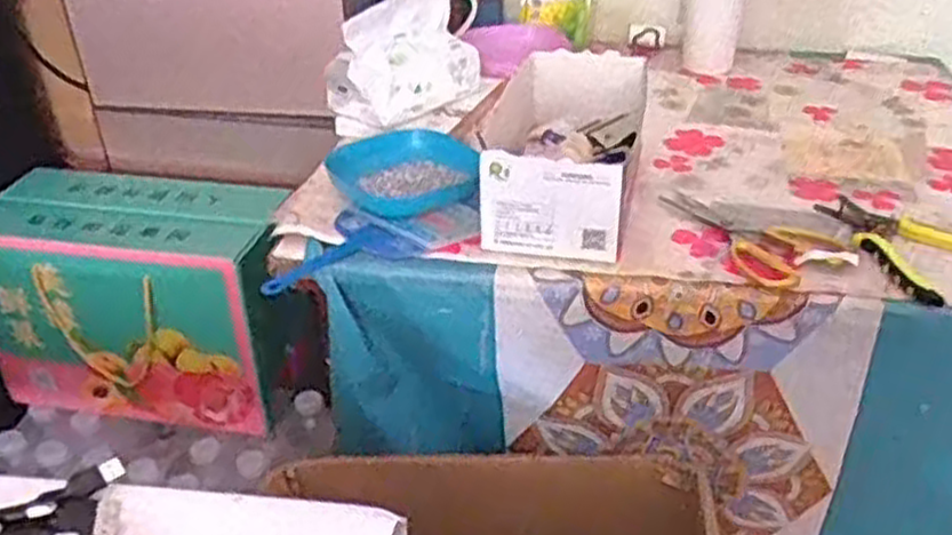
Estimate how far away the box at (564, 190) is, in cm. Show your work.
Edges: (563, 51), (563, 260)
Physical size ~ 20.3 cm
Size in the image = 260 - 51 = 209 px
Focal length ~ 900 px
Depth = focal length * physical size / size in the image = 900 * 20.3 / 209 = 87.4 cm
